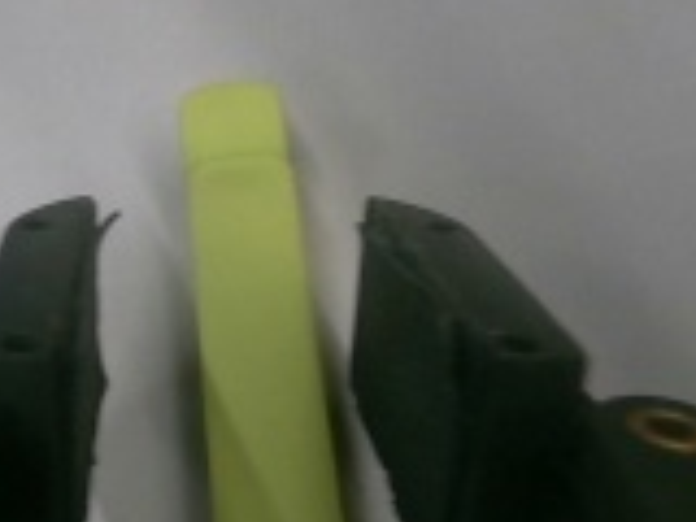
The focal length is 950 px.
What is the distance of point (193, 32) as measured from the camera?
0.454 ft

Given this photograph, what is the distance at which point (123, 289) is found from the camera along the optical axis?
0.119 metres

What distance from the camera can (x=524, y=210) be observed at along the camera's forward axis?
5.03 inches

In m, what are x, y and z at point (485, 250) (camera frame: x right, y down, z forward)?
(0.012, -0.001, 0.089)

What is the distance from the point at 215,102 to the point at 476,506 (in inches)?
2.67

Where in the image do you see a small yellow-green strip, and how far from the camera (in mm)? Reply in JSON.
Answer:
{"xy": [263, 389], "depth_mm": 101}

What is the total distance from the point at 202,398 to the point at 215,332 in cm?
1.0

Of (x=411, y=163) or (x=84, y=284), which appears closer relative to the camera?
(x=84, y=284)

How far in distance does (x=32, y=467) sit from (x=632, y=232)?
8.5cm

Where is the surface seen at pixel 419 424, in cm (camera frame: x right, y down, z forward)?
(0.6, 1.4, 8.2)

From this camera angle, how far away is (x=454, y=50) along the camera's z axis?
139 mm

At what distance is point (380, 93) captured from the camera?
135mm

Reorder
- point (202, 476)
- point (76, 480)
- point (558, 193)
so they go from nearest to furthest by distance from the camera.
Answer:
point (76, 480)
point (202, 476)
point (558, 193)

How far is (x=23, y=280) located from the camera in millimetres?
78

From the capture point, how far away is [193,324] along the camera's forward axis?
117mm

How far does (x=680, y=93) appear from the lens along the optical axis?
0.138 meters

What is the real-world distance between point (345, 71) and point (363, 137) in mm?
11

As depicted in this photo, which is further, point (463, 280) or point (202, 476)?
point (202, 476)
